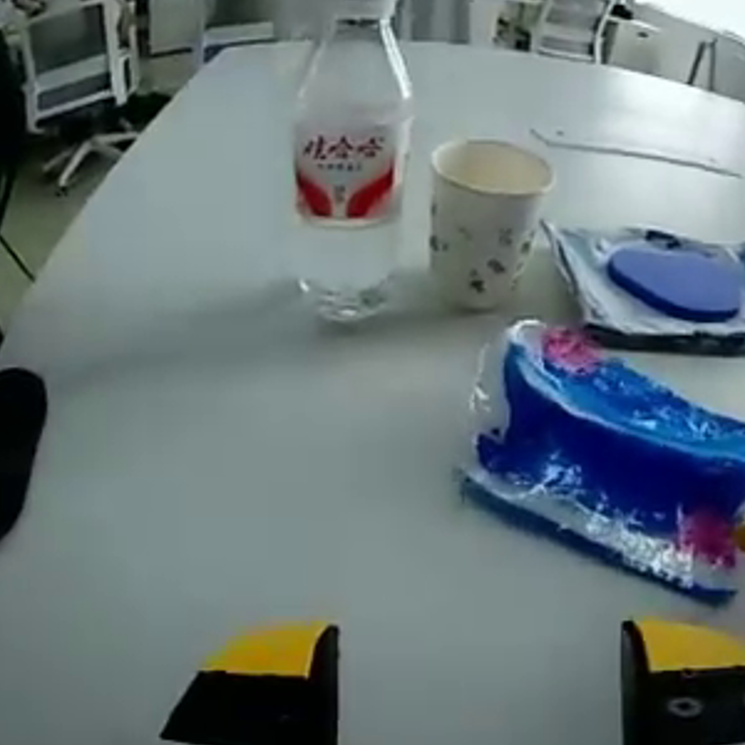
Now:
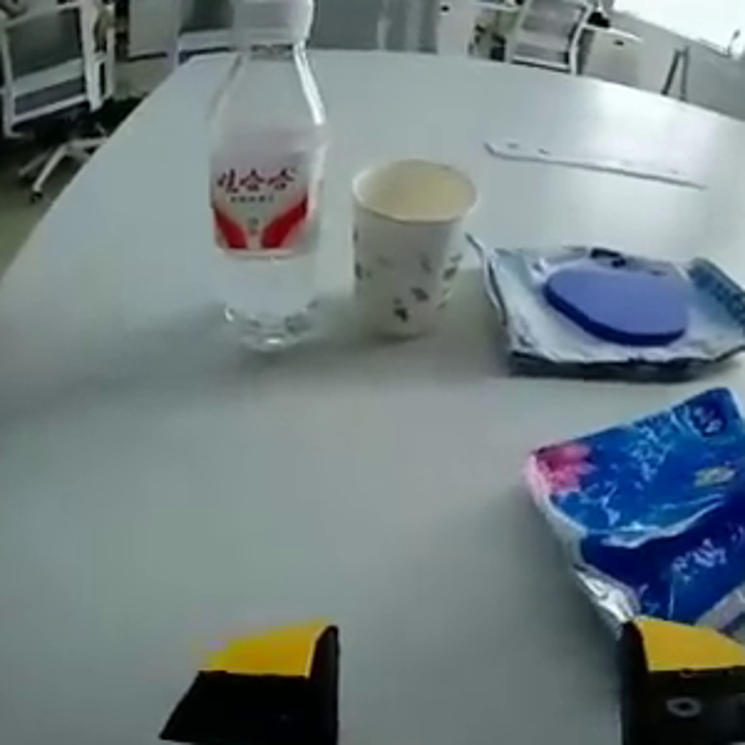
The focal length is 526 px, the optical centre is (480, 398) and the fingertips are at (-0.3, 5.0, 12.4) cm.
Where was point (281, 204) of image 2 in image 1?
[369, 173]
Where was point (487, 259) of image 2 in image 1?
[555, 238]
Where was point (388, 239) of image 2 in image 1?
[469, 211]
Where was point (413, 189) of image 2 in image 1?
[486, 166]
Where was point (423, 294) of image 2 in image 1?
[500, 266]
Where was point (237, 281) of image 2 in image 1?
[317, 251]
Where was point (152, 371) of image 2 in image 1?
[222, 343]
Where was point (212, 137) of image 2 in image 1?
[295, 109]
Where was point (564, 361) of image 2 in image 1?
[634, 333]
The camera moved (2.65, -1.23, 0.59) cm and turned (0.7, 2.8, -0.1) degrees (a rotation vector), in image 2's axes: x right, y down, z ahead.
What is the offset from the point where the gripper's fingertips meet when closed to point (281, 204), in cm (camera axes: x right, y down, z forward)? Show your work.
Match in image 1: (369, 173)
Lens distortion: too large to triangulate
Depth ~ 20.5 cm
Right of the camera ~ -8.6 cm
Down from the camera ~ -8.4 cm
From the fingertips = (right, down, depth) - fingertips = (-8.6, -8.4, 20.5) - (-0.3, 5.0, 12.4) = (-8.3, -13.4, 8.1) cm
If I closed now, would that point be between the fingertips? no
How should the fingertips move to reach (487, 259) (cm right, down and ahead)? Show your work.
Match in image 1: (555, 238)
Lens distortion: small
Without the rotation = (555, 238) rotated by (-0.7, -2.8, 0.1) degrees = (529, 246)
Parallax in x = 529 - 487 = 42 px
Pixels from centre = 529 - 480 = 49 px
Depth = (focal length * move right - pixels from centre * move ahead) / parallax = (526 * 2.65 - 49 * 0.59) / 42 = (1393.9 - 28.91) / 42 = 1364.99 / 42 = 32.5 cm
Right of the camera ~ 0.5 cm
Down from the camera ~ -8.8 cm
From the fingertips = (right, down, depth) - fingertips = (0.5, -8.8, 32.5) - (-0.3, 5.0, 12.4) = (0.8, -13.8, 20.1) cm
If I closed now, would that point be between the fingertips? no
